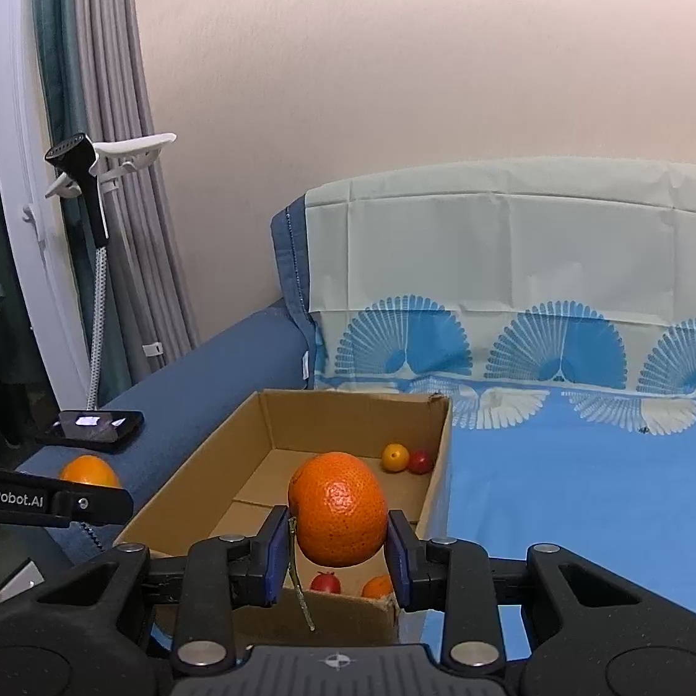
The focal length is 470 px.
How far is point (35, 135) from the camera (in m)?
0.888
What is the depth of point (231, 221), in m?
1.135
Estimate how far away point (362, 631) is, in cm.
33.7
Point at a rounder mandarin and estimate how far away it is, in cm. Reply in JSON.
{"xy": [339, 515], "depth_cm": 12.9}
